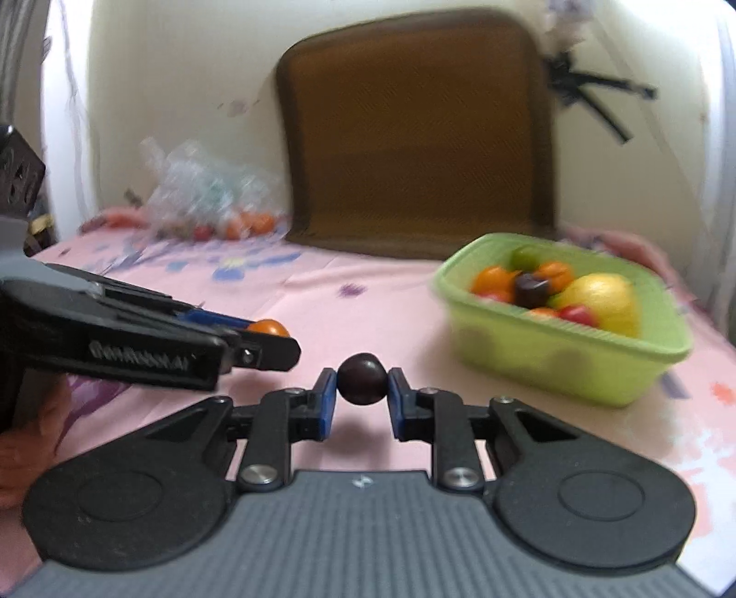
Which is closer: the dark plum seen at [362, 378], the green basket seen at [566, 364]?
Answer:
the dark plum
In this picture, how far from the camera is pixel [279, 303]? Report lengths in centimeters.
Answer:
Roughly 29.1 centimeters.
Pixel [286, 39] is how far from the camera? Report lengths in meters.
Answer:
Looks like 0.419 meters.
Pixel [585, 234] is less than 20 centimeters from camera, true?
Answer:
no
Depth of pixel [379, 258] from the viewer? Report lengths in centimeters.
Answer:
About 41.3 centimeters from the camera.
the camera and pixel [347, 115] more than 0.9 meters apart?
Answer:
no
